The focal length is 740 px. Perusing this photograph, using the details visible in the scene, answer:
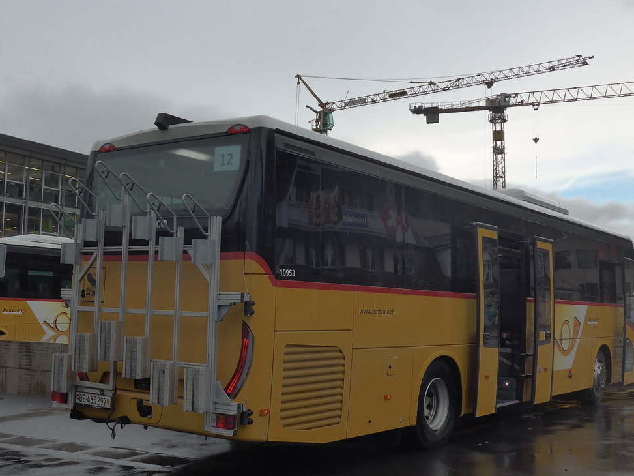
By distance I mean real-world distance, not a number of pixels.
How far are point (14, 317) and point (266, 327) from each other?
47.8 feet

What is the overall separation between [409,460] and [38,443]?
4647 millimetres

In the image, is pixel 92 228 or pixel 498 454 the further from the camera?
pixel 498 454

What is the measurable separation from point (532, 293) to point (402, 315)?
3618 mm

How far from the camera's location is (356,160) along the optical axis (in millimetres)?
7950

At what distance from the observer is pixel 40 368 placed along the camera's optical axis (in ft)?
43.8

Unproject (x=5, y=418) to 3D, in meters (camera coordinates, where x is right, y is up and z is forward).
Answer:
(-4.74, -2.74, 11.25)

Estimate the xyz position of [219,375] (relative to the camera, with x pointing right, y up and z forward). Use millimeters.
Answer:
(-881, -1236, 6647)

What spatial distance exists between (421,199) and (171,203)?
3181mm

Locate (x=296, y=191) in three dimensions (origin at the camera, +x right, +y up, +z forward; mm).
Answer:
(-200, 447, 7082)

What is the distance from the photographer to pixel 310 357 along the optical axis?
708 centimetres

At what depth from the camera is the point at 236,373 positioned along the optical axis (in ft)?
21.5

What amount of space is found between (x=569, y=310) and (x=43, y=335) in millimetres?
13801

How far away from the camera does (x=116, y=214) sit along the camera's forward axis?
7177mm

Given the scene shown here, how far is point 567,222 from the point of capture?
12.9 m

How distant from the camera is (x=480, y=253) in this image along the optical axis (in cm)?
988

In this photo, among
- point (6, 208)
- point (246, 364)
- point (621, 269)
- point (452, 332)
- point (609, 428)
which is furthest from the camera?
point (6, 208)

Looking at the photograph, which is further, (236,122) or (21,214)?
(21,214)

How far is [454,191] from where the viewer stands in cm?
971

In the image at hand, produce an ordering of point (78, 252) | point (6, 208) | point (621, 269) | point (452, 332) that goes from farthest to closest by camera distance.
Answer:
1. point (6, 208)
2. point (621, 269)
3. point (452, 332)
4. point (78, 252)

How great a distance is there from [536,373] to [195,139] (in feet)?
21.7

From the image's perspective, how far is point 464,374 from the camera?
9650 millimetres
